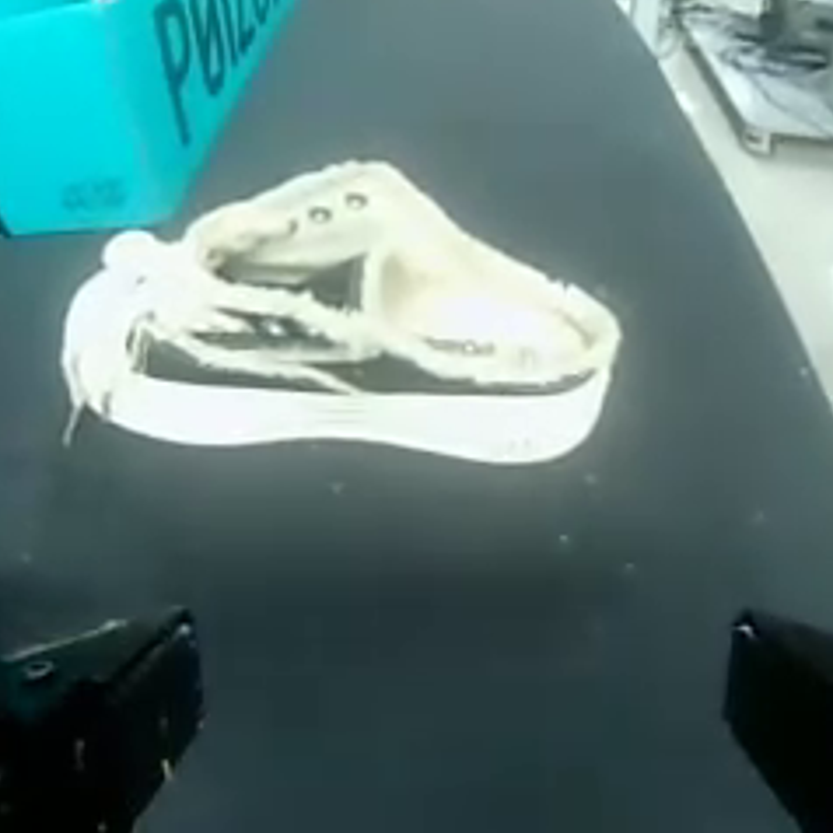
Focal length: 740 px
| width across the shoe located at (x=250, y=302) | 12 cm. |
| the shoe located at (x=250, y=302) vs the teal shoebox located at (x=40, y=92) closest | The shoe. |
